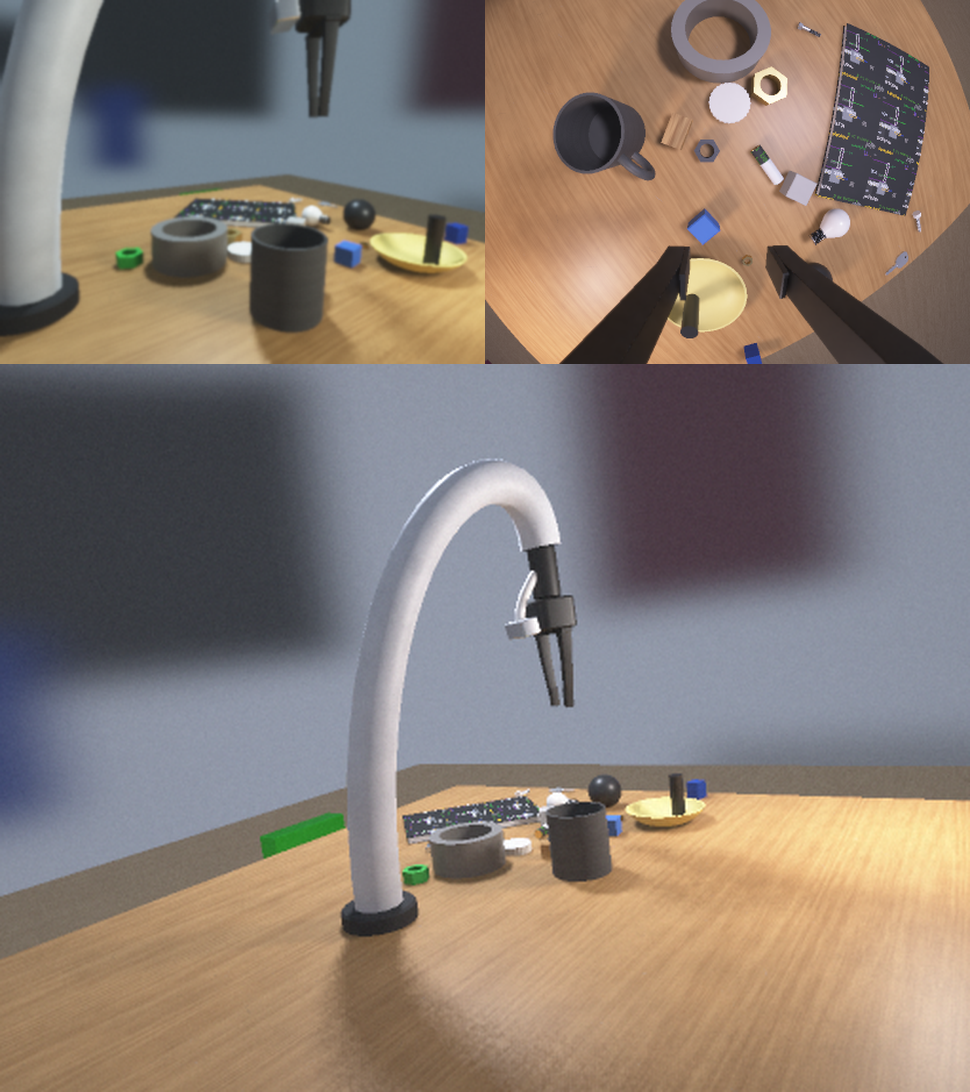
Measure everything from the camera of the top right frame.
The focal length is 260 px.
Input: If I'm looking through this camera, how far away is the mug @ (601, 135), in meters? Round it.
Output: It's about 0.29 meters away.
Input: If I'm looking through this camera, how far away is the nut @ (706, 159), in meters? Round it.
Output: It's about 0.29 meters away.
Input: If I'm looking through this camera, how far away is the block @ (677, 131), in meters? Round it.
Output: It's about 0.28 meters away.
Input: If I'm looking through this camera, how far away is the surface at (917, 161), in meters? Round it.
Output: It's about 0.32 meters away.
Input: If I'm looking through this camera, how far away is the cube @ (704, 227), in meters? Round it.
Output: It's about 0.29 meters away.
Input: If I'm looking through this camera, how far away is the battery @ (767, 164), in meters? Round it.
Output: It's about 0.30 meters away.
